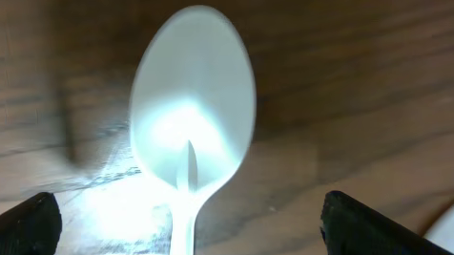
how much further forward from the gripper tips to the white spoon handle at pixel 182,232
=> 1.7 cm
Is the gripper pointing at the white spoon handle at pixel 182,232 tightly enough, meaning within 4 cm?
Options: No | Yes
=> Yes
